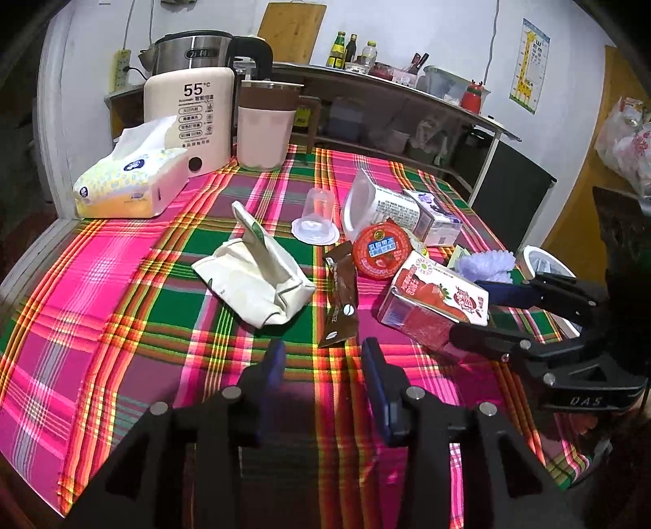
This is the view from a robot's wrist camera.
> What depth would a depth sensor at the camera report for the spot at pixel (204, 166)? No need to be exact.
About 299 mm
> Work out how far the spot at pixel (512, 263) is from the camera's viewpoint. No need to be exact.
About 222 mm
> Along the viewing direction, how far away is the spot at pixel (472, 96)? No need to be exact.
About 627 mm
> What's the depth to the spot at pixel (451, 431)? No need to be exact.
About 62 mm
> How far does the spot at pixel (431, 447) lie from the point of view of this shot? No need to be exact.
About 51 mm
> How far does the camera sit from the spot at pixel (522, 169)? No need to be exact.
About 974 mm
> Tell me how far into the scene the spot at pixel (351, 96) sits, measured from the camera. No need to be exact.
About 965 mm
